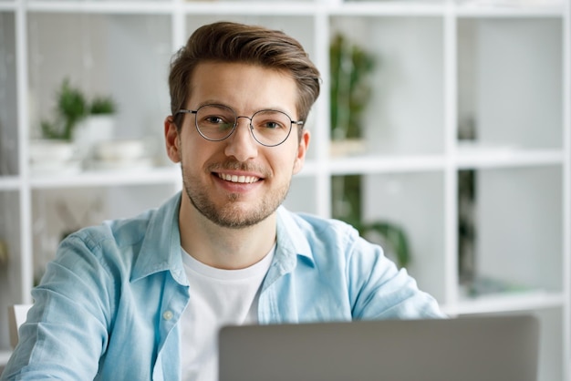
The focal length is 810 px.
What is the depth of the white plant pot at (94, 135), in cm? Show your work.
Edge pixels: (75, 145), (114, 116)
Real span ≈ 17.6 cm
Span in pixels = √((114 - 75)² + (145 - 116)²) = 49 px
Depth = focal length · real span / span in pixels = 810 · 17.6 / 49 = 290.9 cm
